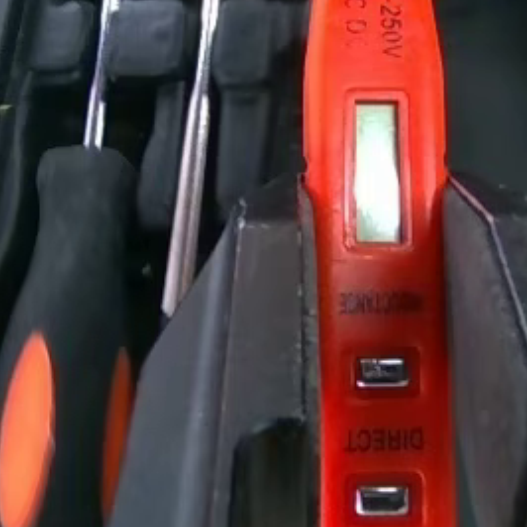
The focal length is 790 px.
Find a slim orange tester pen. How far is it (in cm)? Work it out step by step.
Pixel: (367, 177)
Edge pixels: (306, 125), (443, 122)
Apparent span = sqrt((443 - 306)^2 + (125 - 122)^2) = 137 px
Actual span: about 1.7 cm
Depth = focal length * actual span / apparent span = 790 * 1.7 / 137 = 9.8 cm
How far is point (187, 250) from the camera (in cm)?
14.9
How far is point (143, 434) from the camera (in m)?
0.060
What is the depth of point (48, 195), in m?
0.153
